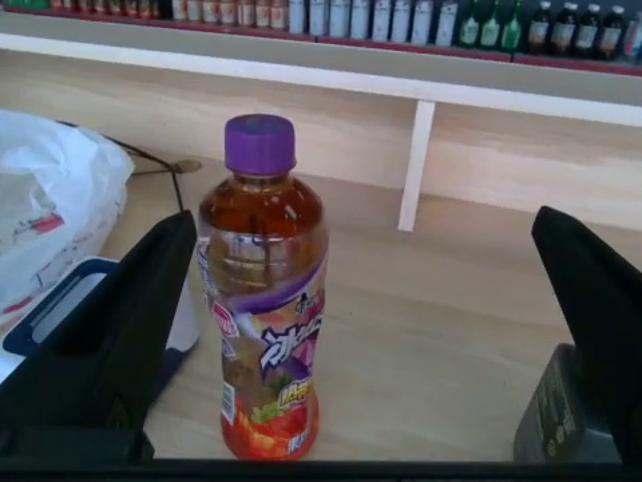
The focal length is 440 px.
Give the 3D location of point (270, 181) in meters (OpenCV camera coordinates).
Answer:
(-0.020, -0.025, 0.182)

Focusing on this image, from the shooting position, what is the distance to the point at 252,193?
0.602 ft

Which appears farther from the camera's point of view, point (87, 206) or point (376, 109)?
point (376, 109)

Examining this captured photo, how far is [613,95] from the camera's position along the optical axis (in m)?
0.421

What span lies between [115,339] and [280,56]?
48.6 centimetres

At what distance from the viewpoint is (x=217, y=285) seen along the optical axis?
19.9 centimetres

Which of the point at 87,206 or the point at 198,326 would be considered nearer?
the point at 198,326

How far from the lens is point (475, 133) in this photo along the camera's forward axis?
0.548 meters

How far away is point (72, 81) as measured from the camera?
695 millimetres

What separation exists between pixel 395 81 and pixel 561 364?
1.042 ft

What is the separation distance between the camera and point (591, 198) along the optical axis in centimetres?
54.4

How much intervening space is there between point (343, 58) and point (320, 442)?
0.410 metres

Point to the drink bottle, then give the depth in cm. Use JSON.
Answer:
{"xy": [262, 296], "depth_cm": 19.4}

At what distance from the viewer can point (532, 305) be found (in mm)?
430

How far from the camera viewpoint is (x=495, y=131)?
1.766 feet

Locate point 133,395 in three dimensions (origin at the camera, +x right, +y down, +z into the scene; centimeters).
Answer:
(-3.6, 3.0, 8.6)

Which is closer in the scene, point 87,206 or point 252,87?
point 87,206

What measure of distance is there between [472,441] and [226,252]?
0.239m
